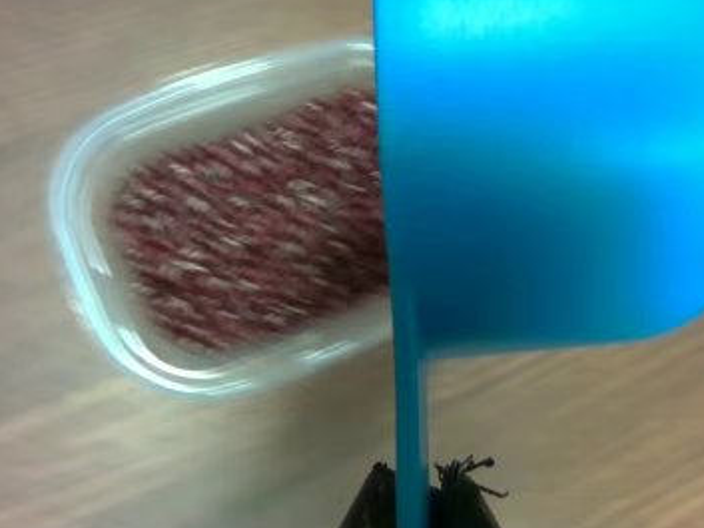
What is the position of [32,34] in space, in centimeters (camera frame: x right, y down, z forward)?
(-14.3, -10.4, 31.4)

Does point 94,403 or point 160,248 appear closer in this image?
point 160,248

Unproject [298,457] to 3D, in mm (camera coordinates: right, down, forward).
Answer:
(-25, 93, 318)

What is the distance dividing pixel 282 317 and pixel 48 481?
129mm

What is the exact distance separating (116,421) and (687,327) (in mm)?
299

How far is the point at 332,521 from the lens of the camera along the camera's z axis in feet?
1.043

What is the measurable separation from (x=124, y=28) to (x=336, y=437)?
0.219 m

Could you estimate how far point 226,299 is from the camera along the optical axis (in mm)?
281

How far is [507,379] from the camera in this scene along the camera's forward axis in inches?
13.07

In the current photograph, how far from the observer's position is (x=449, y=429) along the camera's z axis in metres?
0.327

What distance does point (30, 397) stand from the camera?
0.306 m

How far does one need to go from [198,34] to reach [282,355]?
6.63 inches

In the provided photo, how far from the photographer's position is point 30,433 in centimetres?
30.5

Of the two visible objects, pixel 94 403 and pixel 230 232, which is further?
pixel 94 403

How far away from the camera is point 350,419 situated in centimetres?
32.1

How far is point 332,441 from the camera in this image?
1.049ft

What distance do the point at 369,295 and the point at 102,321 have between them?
10.8cm

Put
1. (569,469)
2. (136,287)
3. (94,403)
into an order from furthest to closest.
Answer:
(569,469)
(94,403)
(136,287)

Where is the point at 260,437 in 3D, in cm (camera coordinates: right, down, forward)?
(-4.2, 8.3, 31.6)

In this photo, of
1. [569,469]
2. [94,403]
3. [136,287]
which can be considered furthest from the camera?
[569,469]

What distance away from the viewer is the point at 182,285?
0.280 meters

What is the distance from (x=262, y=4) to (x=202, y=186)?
0.107 m

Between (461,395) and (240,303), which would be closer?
(240,303)
